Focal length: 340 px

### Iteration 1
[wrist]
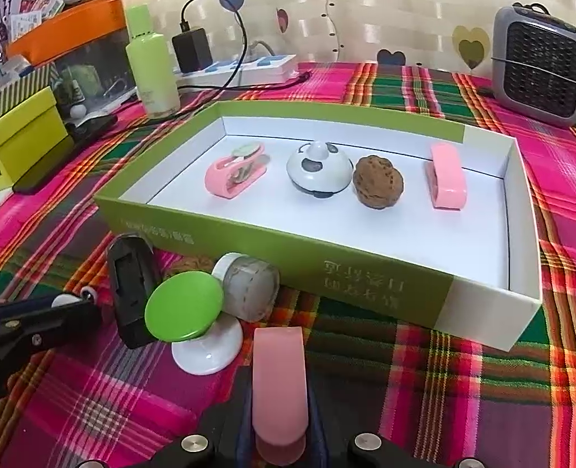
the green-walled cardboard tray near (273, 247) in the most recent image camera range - 14.7 cm

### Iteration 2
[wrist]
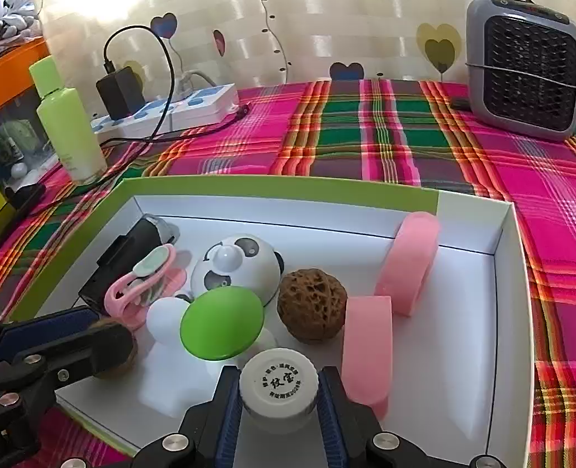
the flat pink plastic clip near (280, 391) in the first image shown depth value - 10.0 cm
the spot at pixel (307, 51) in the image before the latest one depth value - 52.6 cm
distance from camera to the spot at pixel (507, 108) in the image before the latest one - 33.0 cm
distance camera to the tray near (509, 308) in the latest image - 11.6 cm
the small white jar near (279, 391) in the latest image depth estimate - 10.1 cm
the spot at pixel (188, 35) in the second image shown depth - 46.0 cm
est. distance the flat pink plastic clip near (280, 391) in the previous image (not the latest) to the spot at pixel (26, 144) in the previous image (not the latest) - 50.8 cm
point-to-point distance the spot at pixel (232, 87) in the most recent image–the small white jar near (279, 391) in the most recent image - 38.5 cm
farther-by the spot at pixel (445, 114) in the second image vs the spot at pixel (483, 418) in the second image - 20.7 cm
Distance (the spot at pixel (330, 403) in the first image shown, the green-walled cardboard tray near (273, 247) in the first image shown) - 7.4 cm
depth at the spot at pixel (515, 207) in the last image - 18.8 cm
